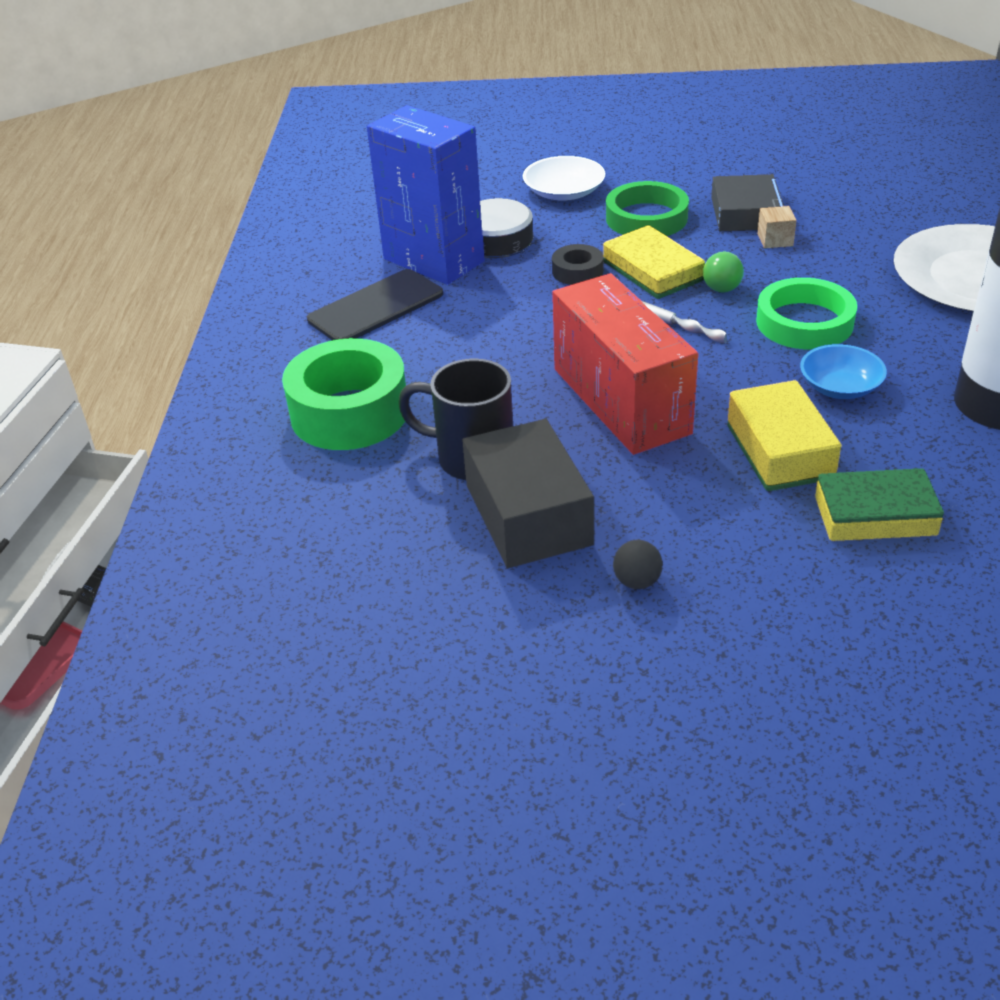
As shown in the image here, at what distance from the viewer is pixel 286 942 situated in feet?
2.492

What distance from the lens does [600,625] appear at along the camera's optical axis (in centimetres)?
94.9

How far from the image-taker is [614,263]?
1345 millimetres

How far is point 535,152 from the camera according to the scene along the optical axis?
1.585 m

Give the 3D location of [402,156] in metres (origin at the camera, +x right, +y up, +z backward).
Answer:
(-0.103, 0.363, -1.278)

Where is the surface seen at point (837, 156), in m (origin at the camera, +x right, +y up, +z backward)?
(0.428, 0.436, -1.533)

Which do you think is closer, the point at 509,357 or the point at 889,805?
the point at 889,805

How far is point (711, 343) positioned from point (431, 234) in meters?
0.329

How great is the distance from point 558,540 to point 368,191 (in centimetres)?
70.9

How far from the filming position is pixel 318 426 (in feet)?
3.670

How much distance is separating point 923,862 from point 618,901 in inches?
7.84

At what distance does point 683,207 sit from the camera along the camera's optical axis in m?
1.403

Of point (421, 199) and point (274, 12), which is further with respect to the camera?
point (274, 12)

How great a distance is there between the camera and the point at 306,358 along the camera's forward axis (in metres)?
1.165

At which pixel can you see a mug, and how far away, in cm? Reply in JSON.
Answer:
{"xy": [461, 417], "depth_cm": 104.3}

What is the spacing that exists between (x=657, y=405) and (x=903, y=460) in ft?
0.740

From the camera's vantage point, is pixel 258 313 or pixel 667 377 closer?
pixel 667 377

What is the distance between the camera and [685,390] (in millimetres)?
1084
